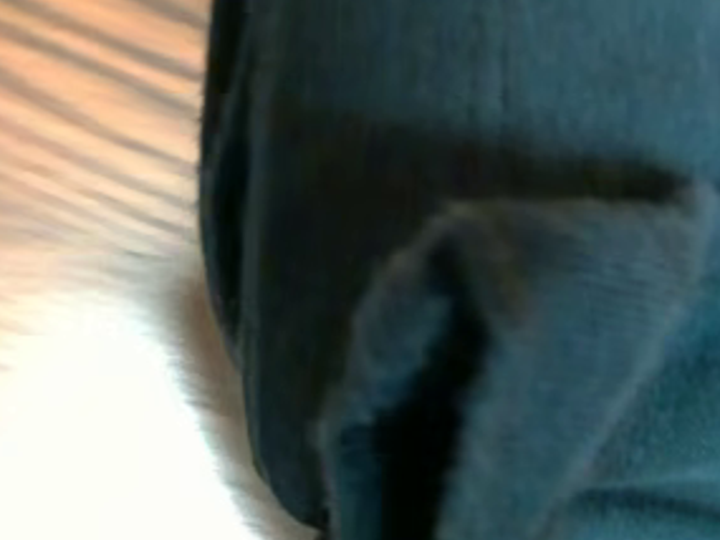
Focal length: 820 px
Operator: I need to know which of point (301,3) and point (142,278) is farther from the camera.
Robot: Point (142,278)
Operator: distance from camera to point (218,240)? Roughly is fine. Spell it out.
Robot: Fourteen centimetres
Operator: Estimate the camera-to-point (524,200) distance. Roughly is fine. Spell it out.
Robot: Thirteen centimetres
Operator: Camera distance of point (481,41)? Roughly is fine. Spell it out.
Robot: Thirteen centimetres
